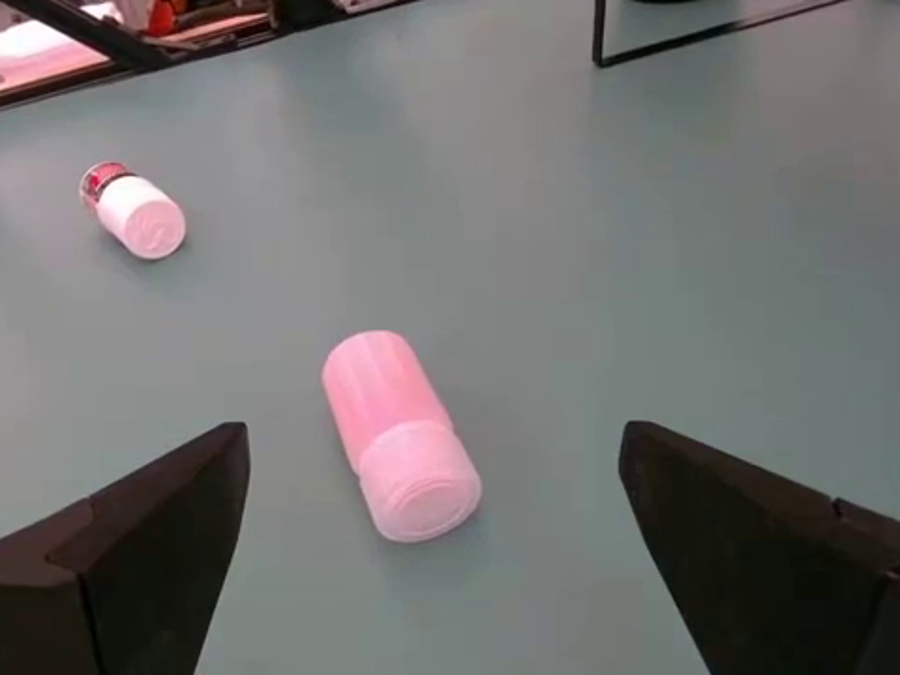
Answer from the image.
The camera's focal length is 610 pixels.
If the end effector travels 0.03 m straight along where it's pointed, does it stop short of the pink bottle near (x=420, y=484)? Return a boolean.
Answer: True
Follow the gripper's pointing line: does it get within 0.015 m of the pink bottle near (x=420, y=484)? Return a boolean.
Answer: False
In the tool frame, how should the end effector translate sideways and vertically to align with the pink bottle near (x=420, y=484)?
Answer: Right by 0.002 m, then down by 0.038 m
